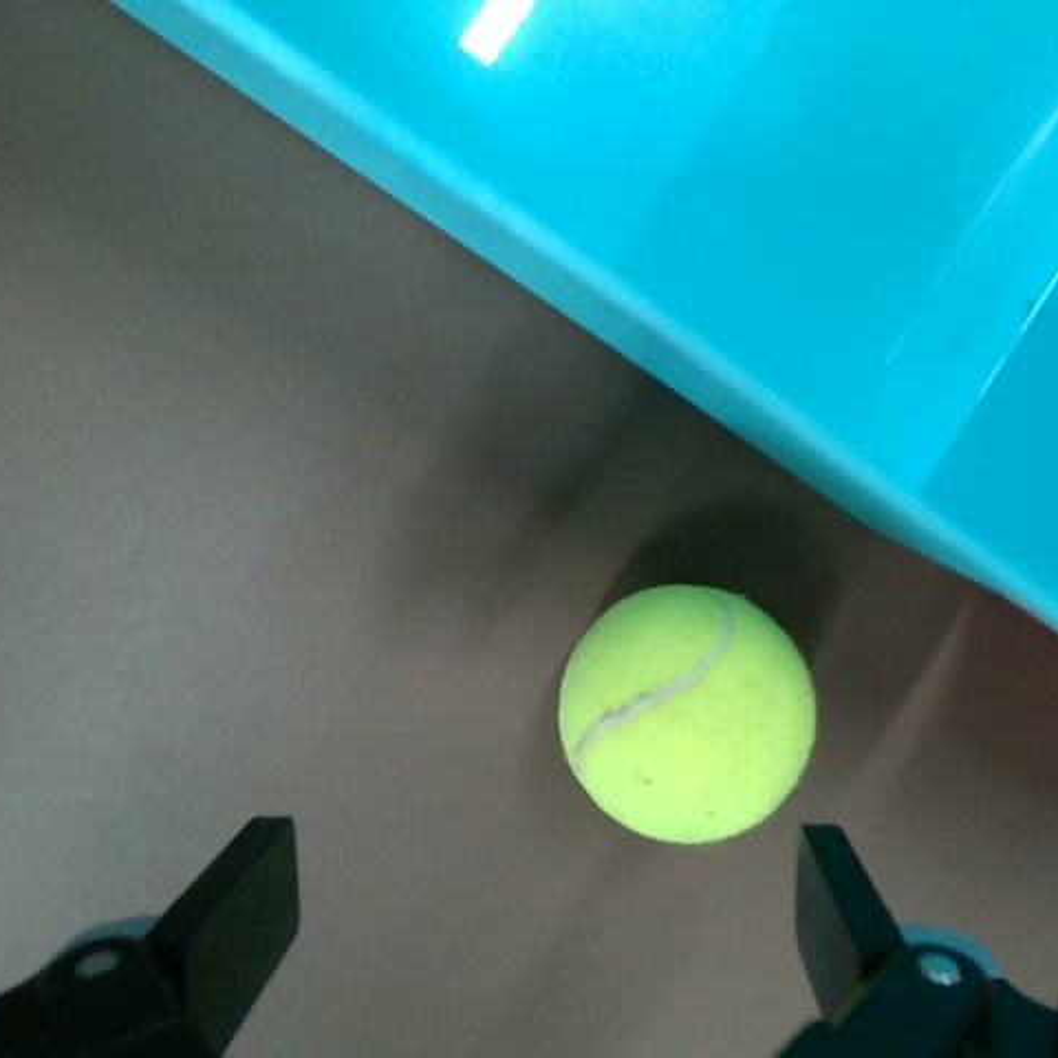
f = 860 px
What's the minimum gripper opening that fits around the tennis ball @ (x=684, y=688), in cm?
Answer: 6.5
